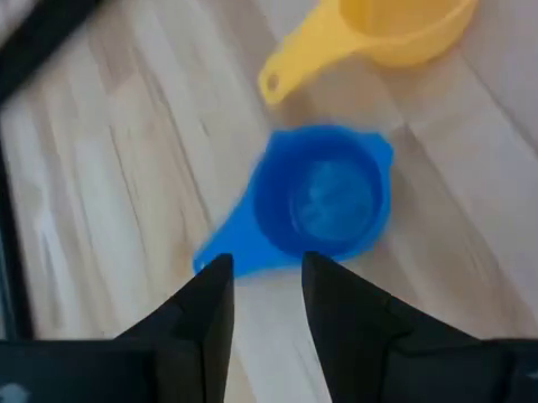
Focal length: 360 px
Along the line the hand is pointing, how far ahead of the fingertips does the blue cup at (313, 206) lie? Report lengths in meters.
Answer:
0.137 meters.
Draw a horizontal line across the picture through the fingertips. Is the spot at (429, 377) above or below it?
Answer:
Below.
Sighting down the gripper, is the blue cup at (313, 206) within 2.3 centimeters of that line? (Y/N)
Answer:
N.
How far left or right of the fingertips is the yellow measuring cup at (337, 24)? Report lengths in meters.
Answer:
0.051 meters right.
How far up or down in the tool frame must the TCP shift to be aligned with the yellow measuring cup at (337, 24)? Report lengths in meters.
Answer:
0.083 meters up.
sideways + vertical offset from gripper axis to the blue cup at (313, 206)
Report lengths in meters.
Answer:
0.044 meters right, then 0.030 meters down.
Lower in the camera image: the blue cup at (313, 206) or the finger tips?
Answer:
The finger tips.
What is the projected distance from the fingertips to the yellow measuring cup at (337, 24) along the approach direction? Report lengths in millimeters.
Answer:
139 millimeters.
